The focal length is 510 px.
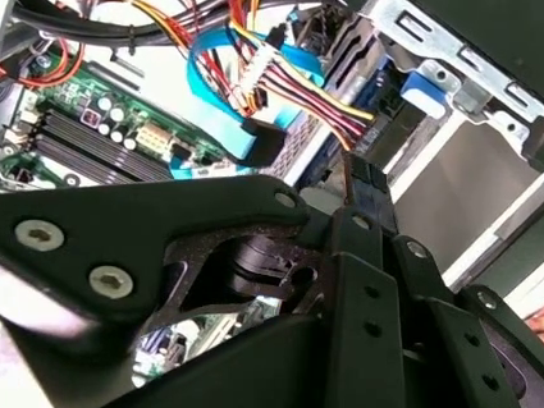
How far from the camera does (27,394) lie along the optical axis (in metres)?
0.070

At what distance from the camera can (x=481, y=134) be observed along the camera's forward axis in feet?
0.924

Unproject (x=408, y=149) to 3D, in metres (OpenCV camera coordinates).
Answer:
(0.056, -0.022, 0.201)

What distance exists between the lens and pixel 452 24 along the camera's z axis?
15.6cm

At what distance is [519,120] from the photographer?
0.604ft

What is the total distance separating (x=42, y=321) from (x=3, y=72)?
271 millimetres

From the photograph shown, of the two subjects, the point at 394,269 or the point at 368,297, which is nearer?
the point at 368,297

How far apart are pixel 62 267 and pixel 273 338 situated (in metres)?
0.033

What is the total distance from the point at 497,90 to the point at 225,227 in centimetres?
12.0

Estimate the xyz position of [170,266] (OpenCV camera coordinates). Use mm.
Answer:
(-19, 12, 96)

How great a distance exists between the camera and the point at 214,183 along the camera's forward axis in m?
0.108

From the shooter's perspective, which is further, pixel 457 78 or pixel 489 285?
pixel 489 285

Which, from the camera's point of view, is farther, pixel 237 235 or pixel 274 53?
pixel 274 53

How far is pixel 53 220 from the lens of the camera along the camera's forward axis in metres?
0.079

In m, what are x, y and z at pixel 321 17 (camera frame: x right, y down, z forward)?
(0.028, -0.105, 0.285)

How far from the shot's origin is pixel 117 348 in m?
0.073

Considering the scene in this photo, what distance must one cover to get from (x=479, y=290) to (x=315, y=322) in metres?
0.056

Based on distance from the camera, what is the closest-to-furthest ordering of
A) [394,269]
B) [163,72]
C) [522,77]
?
[394,269]
[522,77]
[163,72]

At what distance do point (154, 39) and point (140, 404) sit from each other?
0.817 ft

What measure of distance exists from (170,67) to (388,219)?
0.782ft

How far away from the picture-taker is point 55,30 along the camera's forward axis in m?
0.251

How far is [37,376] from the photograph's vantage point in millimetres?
69

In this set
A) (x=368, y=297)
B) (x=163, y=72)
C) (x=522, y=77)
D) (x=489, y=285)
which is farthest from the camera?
(x=163, y=72)
